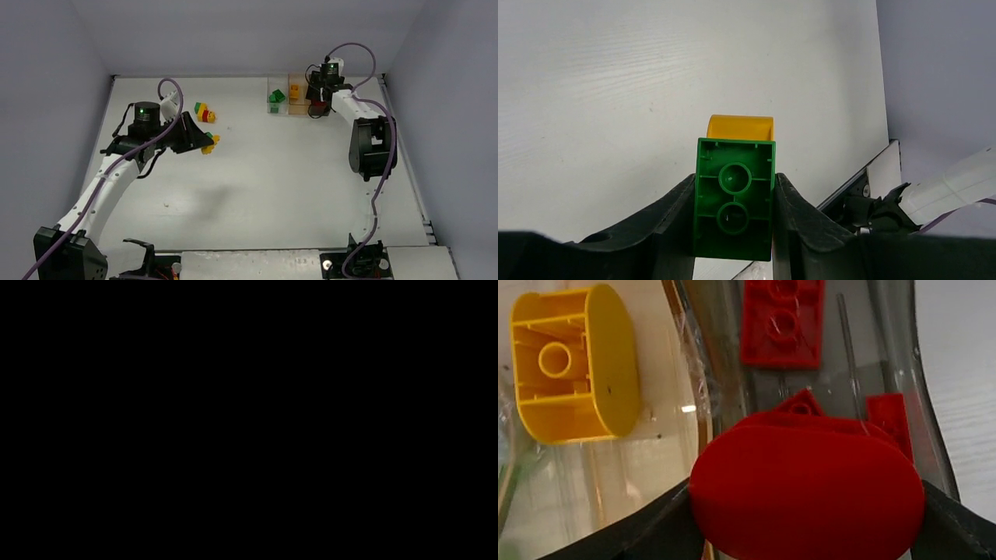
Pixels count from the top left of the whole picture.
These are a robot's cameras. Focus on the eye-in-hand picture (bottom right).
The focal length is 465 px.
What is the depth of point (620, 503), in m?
0.21
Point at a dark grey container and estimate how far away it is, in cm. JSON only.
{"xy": [904, 320], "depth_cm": 20.5}
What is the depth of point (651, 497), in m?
0.21
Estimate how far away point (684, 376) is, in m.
0.21
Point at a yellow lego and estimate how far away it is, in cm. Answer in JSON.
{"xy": [575, 361], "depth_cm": 17.2}
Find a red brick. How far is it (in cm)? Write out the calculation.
Location: (784, 285)
Edges: (743, 286), (824, 289)
Apparent size = √((824 - 743)² + (289 - 286)²) = 81 px
True size ≈ 3.1 cm
Depth = focal length · true size / apparent size = 465 · 3.1 / 81 = 17.8 cm
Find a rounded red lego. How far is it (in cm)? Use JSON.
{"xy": [807, 495], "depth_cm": 11.7}
